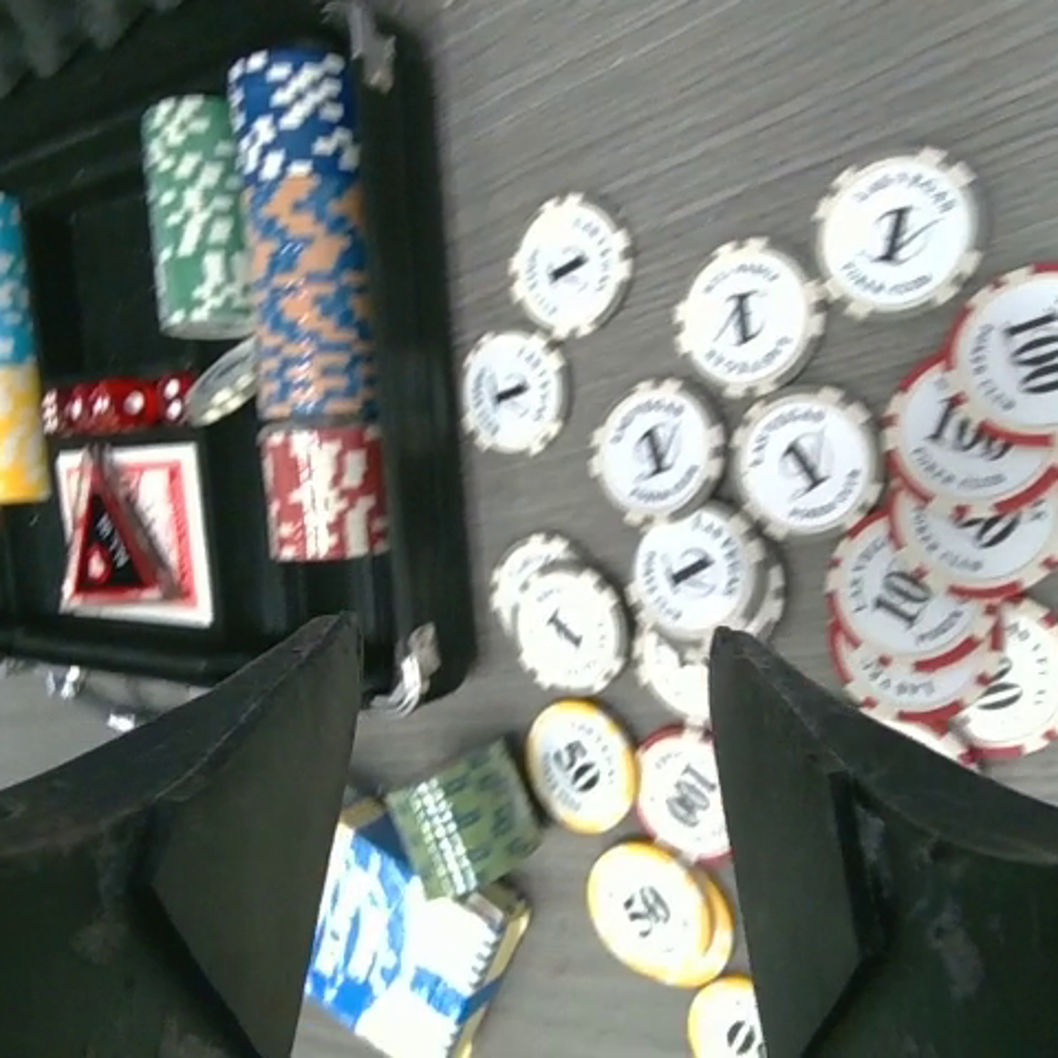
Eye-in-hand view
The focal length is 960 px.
Side to side, the width of the white chip at (895, 214) is about 3.6 cm.
The range from the camera to the white chip at (895, 214) is 22.1 cm.
